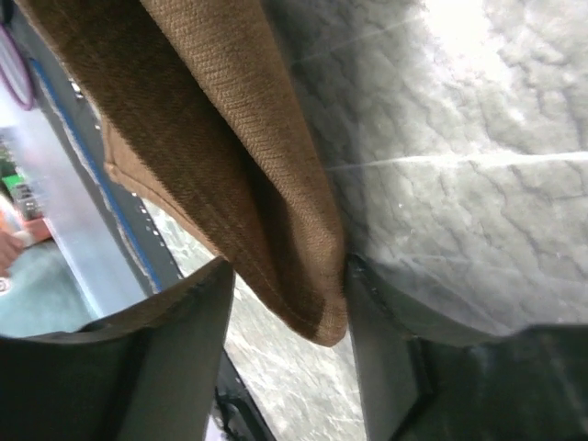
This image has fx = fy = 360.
Of the surface at (548, 43) and the surface at (289, 234), the more remote from the camera is the surface at (289, 234).
The surface at (571, 254) is at a depth of 9.3 centimetres.
The distance from the camera to the surface at (427, 245) is 12.2 centimetres.
Of the surface at (469, 77) and the surface at (137, 400), the camera is closer to the surface at (137, 400).
